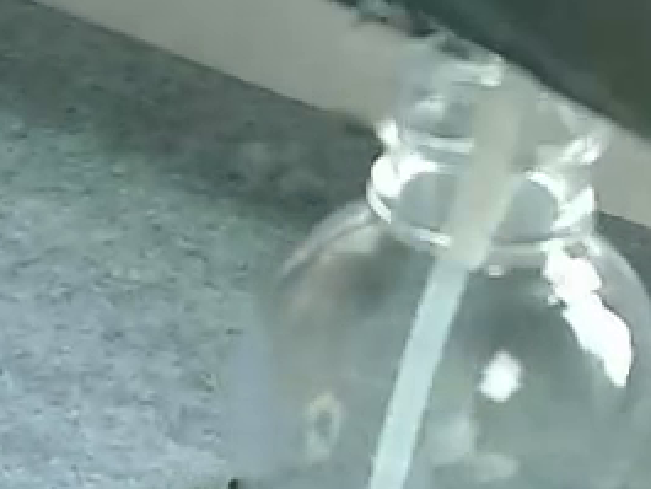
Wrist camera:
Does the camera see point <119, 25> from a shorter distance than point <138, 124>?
No.
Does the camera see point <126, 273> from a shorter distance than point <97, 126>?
Yes.
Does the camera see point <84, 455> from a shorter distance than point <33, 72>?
Yes.
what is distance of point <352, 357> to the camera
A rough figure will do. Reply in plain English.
93 mm, roughly.
